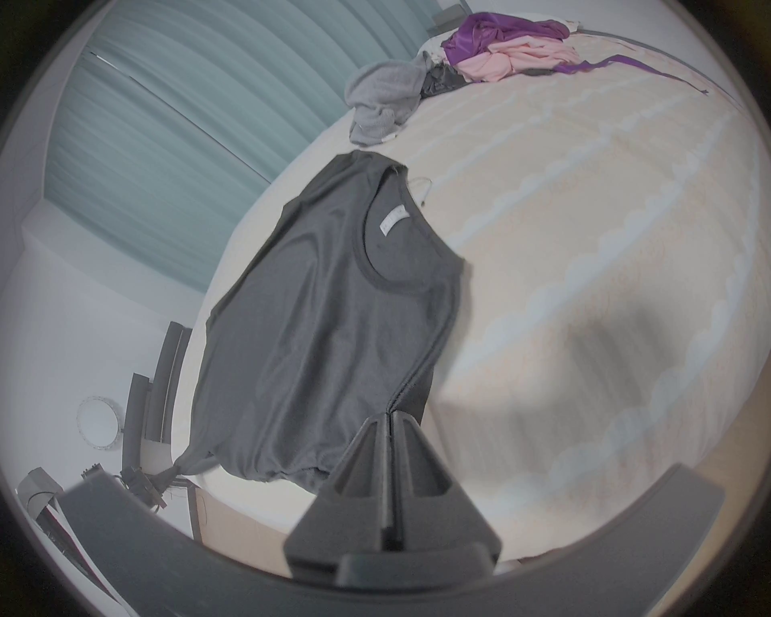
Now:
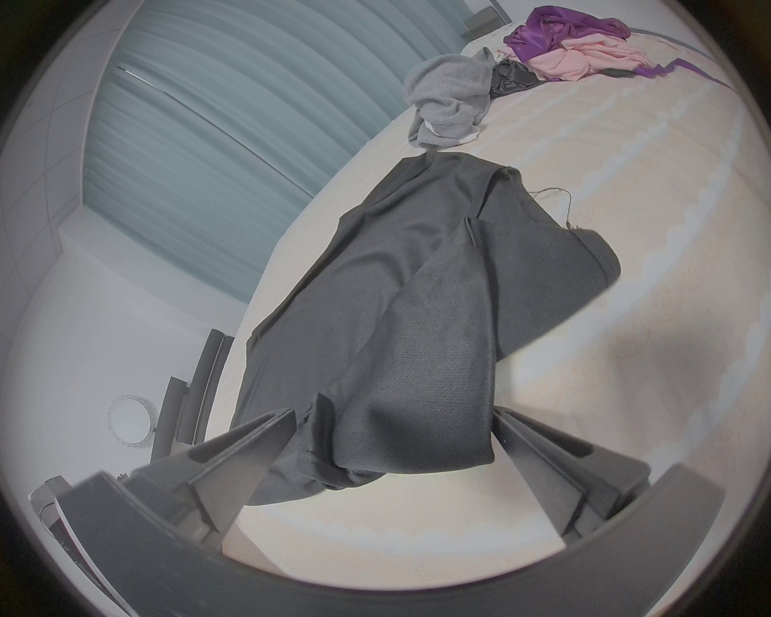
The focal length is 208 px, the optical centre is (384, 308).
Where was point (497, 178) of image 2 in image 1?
[389, 173]
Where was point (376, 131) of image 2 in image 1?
[335, 120]
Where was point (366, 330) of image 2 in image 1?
[292, 290]
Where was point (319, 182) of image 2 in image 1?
[278, 169]
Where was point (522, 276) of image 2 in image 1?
[383, 240]
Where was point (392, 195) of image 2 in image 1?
[322, 187]
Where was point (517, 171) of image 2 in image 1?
[405, 167]
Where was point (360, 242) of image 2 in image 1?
[297, 226]
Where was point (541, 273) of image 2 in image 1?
[394, 237]
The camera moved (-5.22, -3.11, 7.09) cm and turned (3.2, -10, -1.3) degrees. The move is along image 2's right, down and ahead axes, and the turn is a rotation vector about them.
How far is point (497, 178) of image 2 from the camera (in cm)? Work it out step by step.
Same point in image 1: (389, 173)
Lens distortion: too large to triangulate
Depth ~ 15.6 cm
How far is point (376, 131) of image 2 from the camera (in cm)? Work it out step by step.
Same point in image 1: (335, 120)
Lens distortion: too large to triangulate
Depth ~ 110.5 cm
